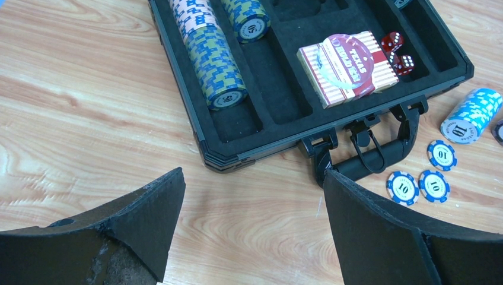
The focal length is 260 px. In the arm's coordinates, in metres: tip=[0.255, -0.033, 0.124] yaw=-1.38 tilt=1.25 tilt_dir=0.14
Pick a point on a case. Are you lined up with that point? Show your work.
Case: at (280, 121)
Where the gripper would land if lowered vertically: (235, 202)
Error right in the image ≈ 0.038 m
Error up in the image ≈ 0.075 m
Image right, in the arm's axes = (cos(yaw), sin(yaw)) = (cos(-1.38), sin(-1.38)) = (0.190, -0.982)
Image up, in the arm's axes = (-sin(yaw), cos(yaw)) = (0.982, 0.190)
Move = error right · image right + error up · image up = 0.038 · (0.190, -0.982) + 0.075 · (0.982, 0.190) = (0.081, -0.023) m
New position = tip + move = (0.255, -0.033) + (0.081, -0.023) = (0.336, -0.056) m
Distance to move = √(0.081² + (-0.023)²) = 0.084 m
Lined up (within 0.02 m)? 0.084 ≥ 0.02, so no
